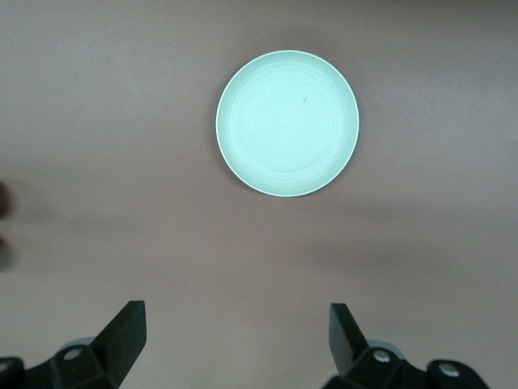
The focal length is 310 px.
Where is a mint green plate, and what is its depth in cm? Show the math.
Position in the image: (288, 119)
Edge pixels: (287, 50), (287, 196)
Size in the image = 196 - 50 = 146 px
Real size: about 22.7 cm
Distance from the camera = focal length * real size / size in the image = 310 * 22.7 / 146 = 48.2 cm
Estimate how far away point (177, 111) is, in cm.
51.3
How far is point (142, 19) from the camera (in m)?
0.483
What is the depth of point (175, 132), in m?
0.521
